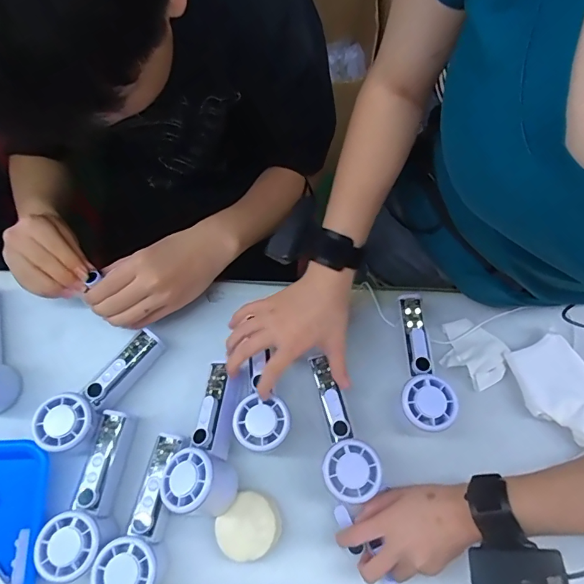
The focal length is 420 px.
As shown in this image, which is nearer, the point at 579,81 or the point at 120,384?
the point at 579,81

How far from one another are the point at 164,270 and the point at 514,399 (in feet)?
1.389

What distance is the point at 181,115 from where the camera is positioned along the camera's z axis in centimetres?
58.1

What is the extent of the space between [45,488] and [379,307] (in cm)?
42.8

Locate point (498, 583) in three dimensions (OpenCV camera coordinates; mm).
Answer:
(168, 238, 342)

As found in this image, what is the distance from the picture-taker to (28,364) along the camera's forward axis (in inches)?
19.82

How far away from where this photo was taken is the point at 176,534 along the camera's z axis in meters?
0.442

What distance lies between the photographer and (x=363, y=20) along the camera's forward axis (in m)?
1.394

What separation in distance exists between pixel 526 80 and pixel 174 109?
1.614ft

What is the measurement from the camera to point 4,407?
0.481m

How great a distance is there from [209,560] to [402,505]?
0.205m

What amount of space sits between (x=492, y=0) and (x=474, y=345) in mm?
388

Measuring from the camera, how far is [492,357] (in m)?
0.500

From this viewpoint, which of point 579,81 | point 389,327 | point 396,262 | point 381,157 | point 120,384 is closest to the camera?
point 579,81

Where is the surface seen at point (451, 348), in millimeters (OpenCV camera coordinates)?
(194, 69, 509)

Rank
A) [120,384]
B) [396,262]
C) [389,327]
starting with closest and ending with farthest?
[120,384]
[389,327]
[396,262]

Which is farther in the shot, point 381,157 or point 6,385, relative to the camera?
point 6,385

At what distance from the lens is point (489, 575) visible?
34.6 cm

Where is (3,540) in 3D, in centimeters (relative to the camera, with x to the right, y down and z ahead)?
(-29.7, 25.6, 43.2)

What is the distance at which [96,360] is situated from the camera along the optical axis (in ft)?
1.713

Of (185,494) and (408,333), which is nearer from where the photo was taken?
(185,494)

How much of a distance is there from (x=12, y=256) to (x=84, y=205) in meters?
0.196

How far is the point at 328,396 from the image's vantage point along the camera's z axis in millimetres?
450
